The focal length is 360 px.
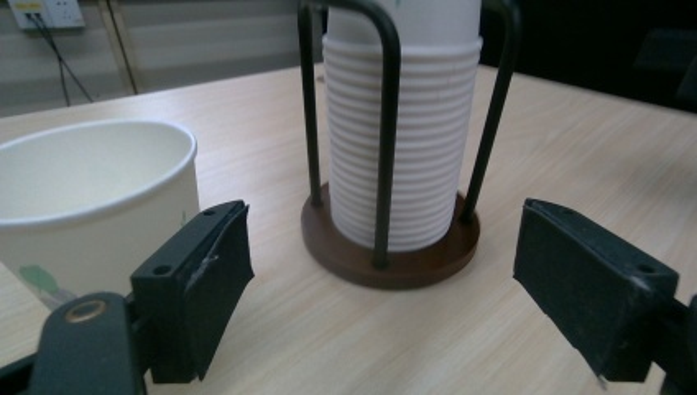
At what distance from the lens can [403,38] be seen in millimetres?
134

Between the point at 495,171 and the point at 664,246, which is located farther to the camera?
the point at 495,171

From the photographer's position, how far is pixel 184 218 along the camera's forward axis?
12.5cm

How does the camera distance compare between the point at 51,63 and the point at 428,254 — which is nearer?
the point at 428,254

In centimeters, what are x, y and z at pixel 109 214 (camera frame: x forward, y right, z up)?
(10.2, -6.9, -0.5)

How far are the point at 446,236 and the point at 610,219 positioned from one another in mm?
127

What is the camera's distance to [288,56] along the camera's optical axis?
174.9 centimetres

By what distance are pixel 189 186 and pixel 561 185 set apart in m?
0.265

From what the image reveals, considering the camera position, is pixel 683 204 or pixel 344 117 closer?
pixel 344 117

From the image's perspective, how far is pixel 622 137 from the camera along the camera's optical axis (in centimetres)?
35.2

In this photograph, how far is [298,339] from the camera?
0.157m

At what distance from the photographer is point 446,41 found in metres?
0.137

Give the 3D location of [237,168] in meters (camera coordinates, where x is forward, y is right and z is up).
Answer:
(0.282, -0.088, 0.023)

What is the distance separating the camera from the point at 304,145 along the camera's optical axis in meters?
0.320

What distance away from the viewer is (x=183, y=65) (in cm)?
144.3

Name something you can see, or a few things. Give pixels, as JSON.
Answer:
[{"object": "cup", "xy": [89, 204]}]

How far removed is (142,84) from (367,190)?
1511 millimetres

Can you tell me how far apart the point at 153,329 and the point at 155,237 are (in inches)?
2.50
